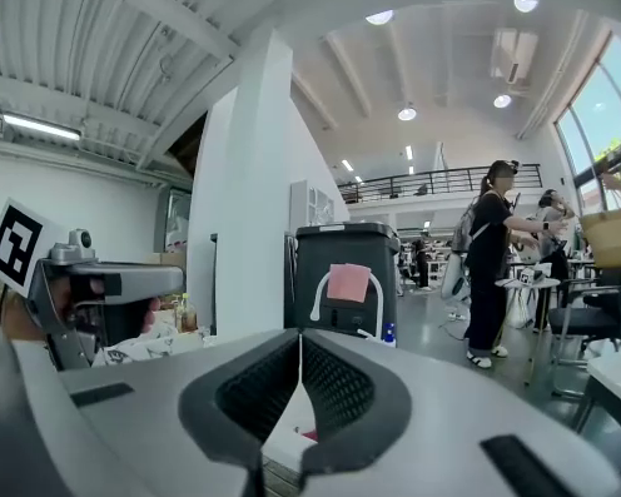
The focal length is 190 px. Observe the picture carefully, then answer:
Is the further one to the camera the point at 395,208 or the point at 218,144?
the point at 395,208

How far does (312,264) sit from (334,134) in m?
6.145

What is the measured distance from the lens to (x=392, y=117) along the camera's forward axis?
4.656m

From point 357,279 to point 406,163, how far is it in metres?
6.032

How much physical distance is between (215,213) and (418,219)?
5664 millimetres

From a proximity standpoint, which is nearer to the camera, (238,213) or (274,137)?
(238,213)

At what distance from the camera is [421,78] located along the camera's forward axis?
3.255 m

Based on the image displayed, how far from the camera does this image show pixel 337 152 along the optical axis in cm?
583.1

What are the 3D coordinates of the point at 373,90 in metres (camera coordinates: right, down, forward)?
(1.758, -4.264, 4.059)

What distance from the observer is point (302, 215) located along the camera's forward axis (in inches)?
94.37

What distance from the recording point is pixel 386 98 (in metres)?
4.199

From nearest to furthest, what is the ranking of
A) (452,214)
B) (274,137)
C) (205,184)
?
(274,137) → (205,184) → (452,214)

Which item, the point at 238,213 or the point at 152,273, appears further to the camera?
the point at 238,213

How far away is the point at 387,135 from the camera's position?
4.942 meters

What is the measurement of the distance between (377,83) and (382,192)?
3204mm

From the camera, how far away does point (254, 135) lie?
2.398 ft

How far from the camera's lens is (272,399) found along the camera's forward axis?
0.077m

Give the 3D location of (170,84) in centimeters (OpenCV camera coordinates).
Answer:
(-146.8, -172.0, 129.0)

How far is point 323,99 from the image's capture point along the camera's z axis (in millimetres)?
4604

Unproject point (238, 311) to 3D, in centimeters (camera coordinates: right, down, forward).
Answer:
(-29.4, 26.0, 73.0)

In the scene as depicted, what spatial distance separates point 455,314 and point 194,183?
11.559 feet

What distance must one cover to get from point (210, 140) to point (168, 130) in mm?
983

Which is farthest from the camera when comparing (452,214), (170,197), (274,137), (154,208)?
(452,214)
